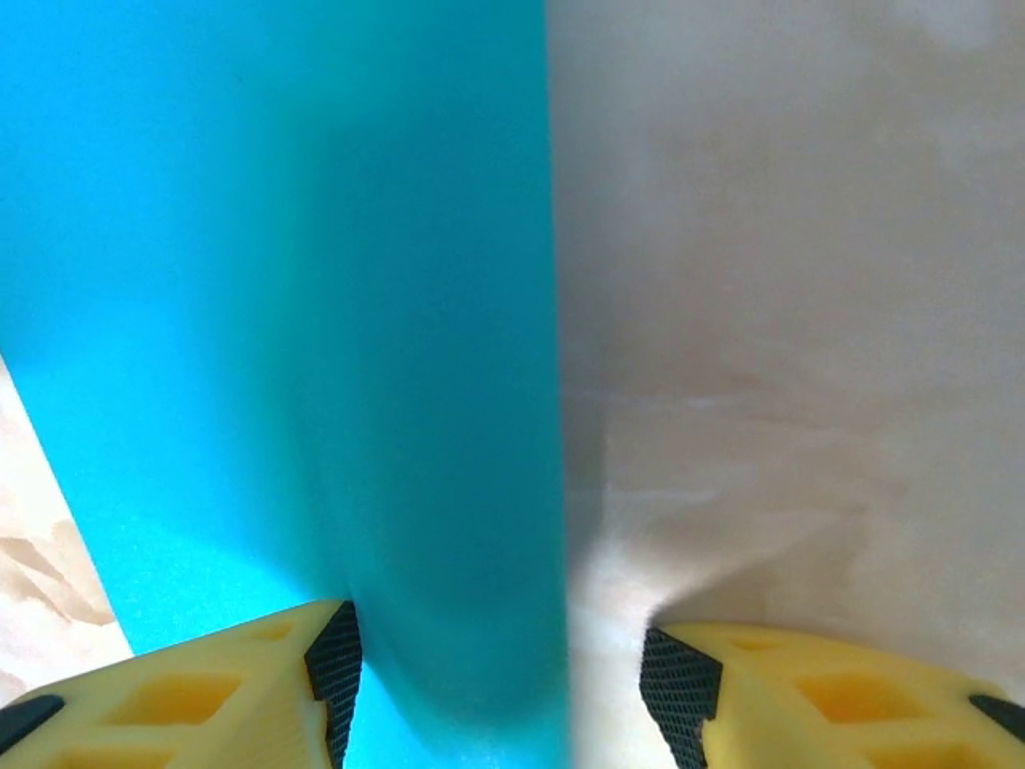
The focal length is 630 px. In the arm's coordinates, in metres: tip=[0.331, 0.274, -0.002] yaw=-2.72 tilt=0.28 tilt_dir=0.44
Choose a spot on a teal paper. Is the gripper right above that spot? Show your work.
Teal paper: pixel (279, 273)
Going straight down, the gripper lands at: (517, 629)
Error right in the picture ~ -0.026 m
Error up in the picture ~ 0.053 m
Picture right, in the arm's axes = (cos(yaw), sin(yaw)) = (cos(-2.72), sin(-2.72)) = (-0.912, -0.409)
Picture up, in the arm's axes = (-sin(yaw), cos(yaw)) = (0.409, -0.912)
Move = error right * picture right + error up * picture up = -0.026 * (-0.912, -0.409) + 0.053 * (0.409, -0.912) = (0.045, -0.038) m
Goal = tip + move = (0.331, 0.274) + (0.045, -0.038) = (0.376, 0.236) m
Length of the move = sqrt(0.045**2 + (-0.038)**2) = 0.059 m
Lined up (within 0.02 m)? 0.059 >= 0.02, so no
